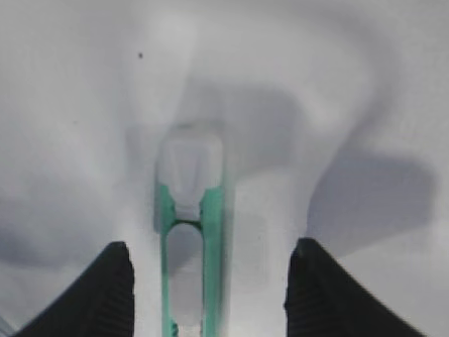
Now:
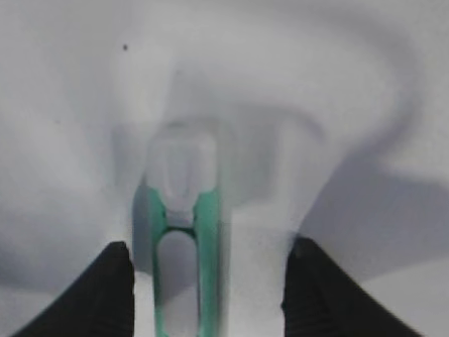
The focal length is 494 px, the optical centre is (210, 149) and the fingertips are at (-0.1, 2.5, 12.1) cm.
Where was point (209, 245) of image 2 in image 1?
[213, 237]
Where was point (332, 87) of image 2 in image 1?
[327, 85]
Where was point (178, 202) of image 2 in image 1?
[186, 197]
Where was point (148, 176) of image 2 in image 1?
[159, 172]
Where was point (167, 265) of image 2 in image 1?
[175, 255]
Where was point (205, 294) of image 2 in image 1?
[209, 283]
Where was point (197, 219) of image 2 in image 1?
[203, 213]
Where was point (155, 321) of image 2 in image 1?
[162, 307]
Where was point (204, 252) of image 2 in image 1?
[208, 244]
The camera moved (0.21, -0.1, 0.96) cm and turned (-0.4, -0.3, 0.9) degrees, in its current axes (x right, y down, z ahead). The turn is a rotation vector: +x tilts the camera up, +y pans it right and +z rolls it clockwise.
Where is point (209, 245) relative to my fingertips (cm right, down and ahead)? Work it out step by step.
Same point in image 1: (213, 237)
Lens distortion: small
Without the rotation = (213, 237) rotated by (0.4, 0.3, -0.9) degrees = (217, 233)
Disparity in y = 233 - 245 = -12 px
Pixels from centre = 233 - 149 = 84 px
Depth = (focal length * move down - pixels from centre * move ahead) / disparity = (494 * (-0.1) - 84 * 0.96) / (-12) = (-49.4 - 80.64) / (-12) = -130.04 / (-12) = 10.8 cm
Right of the camera = (x - centre x) * depth / focal length = (209 - 210) * 10.8 / 494 = 0.0 cm
Down from the camera = (y - centre y) * depth / focal length = (245 - 149) * 10.8 / 494 = 2.1 cm
Offset = (right, down, depth) - fingertips = (0.0, 2.1, 10.8) - (-0.1, 2.5, 12.1) = (0.1, -0.4, -1.3) cm
Between the fingers? yes
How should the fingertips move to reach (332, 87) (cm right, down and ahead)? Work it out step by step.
Same point in image 1: (327, 85)
Lens distortion: small
Without the rotation = (327, 85) rotated by (0.4, 0.3, -0.9) degrees = (329, 80)
Disparity in y = 80 - 87 = -7 px, too small to triangulate
Depth by eye ≈ 10.7 cm
Right of the camera = (x - centre x) * depth / focal length = (332 - 210) * 10.7 / 494 = 2.6 cm
Down from the camera = (y - centre y) * depth / focal length = (87 - 149) * 10.7 / 494 = -1.3 cm
Offset = (right, down, depth) - fingertips = (2.6, -1.3, 10.7) - (-0.1, 2.5, 12.1) = (2.7, -3.8, -1.4) cm
Between the fingers? no
